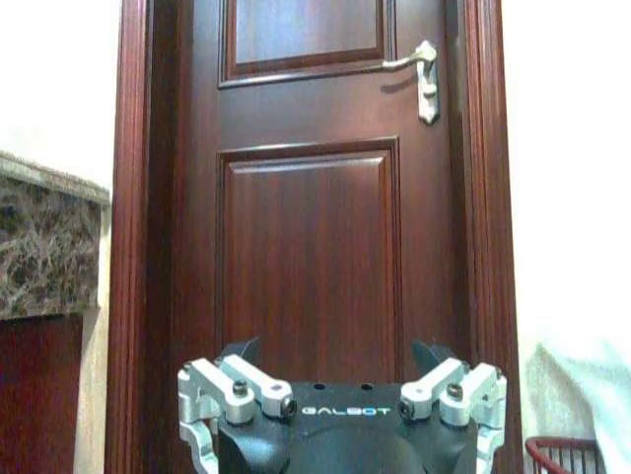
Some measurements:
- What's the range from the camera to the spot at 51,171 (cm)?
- 59.1 centimeters
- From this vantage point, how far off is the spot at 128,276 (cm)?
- 71.9 centimeters
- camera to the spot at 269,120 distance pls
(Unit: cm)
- 82.2 centimeters
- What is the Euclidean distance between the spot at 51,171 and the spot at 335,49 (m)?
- 0.636 meters
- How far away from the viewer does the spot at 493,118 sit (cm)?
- 61.8 centimeters
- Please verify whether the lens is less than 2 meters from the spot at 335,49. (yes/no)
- yes
